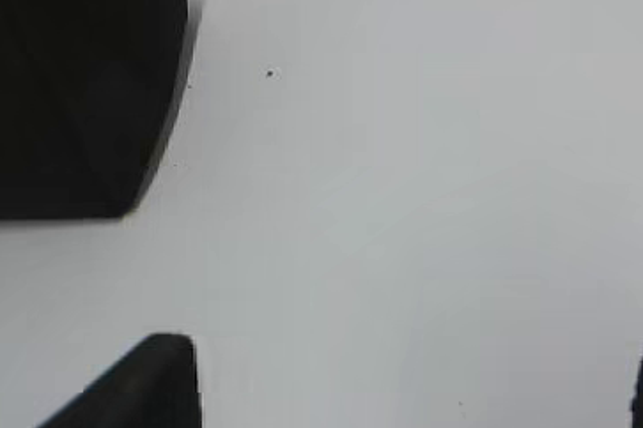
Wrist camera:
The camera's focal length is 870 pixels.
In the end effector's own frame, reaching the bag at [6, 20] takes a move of 0.154 metres to the left, 0.004 metres up and 0.243 metres forward.
